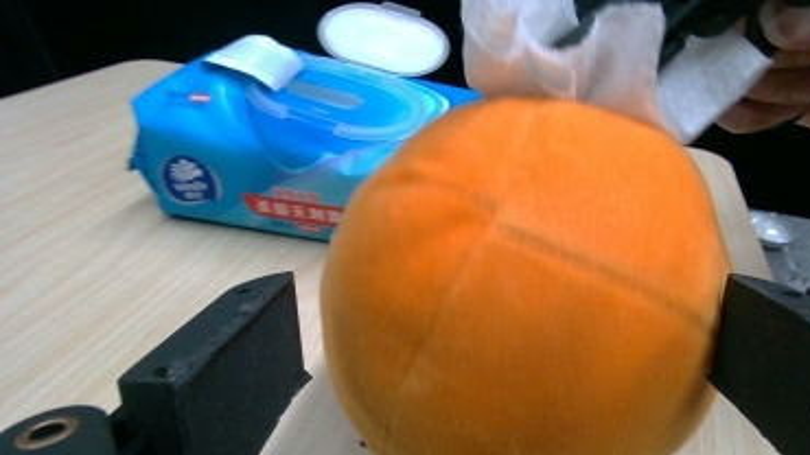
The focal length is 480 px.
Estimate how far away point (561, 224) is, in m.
0.078
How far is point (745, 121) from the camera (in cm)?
19.1
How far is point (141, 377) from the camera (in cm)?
6.0
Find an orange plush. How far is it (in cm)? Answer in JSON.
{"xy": [526, 267], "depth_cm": 7.7}
